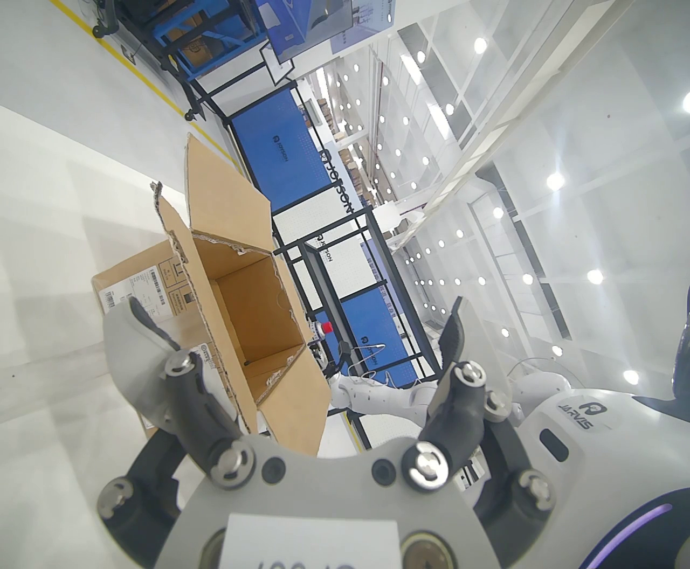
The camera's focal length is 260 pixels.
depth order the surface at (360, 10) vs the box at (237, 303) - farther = surface at (360, 10)
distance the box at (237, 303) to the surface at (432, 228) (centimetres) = 624.0
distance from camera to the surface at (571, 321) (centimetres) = 425.3
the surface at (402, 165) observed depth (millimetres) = 5613
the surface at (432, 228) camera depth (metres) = 6.075
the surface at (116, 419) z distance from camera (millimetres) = 291
